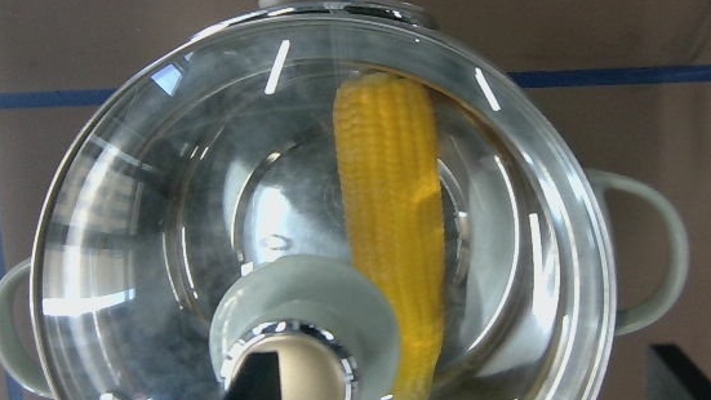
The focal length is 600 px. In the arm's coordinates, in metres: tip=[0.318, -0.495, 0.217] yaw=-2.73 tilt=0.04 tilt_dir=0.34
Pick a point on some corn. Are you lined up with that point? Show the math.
Corn: pixel (382, 112)
Going straight down, the gripper lands at: (448, 230)
Error right in the image ≈ -0.029 m
Error up in the image ≈ 0.061 m
Image right, in the arm's axes = (cos(yaw), sin(yaw)) = (cos(-2.73), sin(-2.73)) = (-0.916, -0.400)
Image up, in the arm's axes = (-sin(yaw), cos(yaw)) = (0.400, -0.916)
Move = error right * image right + error up * image up = -0.029 * (-0.916, -0.400) + 0.061 * (0.400, -0.916) = (0.051, -0.044) m
Target = tip + move = (0.318, -0.495) + (0.051, -0.044) = (0.369, -0.539) m
Distance to move = sqrt(0.051^2 + (-0.044)^2) = 0.067 m
Lined up (within 0.02 m)? 0.067 >= 0.02, so no
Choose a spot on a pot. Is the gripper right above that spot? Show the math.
Pot: pixel (320, 187)
Going straight down, the gripper lands at: (448, 230)
Error right in the image ≈ -0.070 m
Error up in the image ≈ 0.017 m
Image right, in the arm's axes = (cos(yaw), sin(yaw)) = (cos(-2.73), sin(-2.73)) = (-0.916, -0.400)
Image up, in the arm's axes = (-sin(yaw), cos(yaw)) = (0.400, -0.916)
Move = error right * image right + error up * image up = -0.070 * (-0.916, -0.400) + 0.017 * (0.400, -0.916) = (0.071, 0.012) m
Target = tip + move = (0.318, -0.495) + (0.071, 0.012) = (0.389, -0.483) m
Distance to move = sqrt(0.071^2 + 0.012^2) = 0.072 m
Lined up (within 0.02 m)? 0.072 >= 0.02, so no
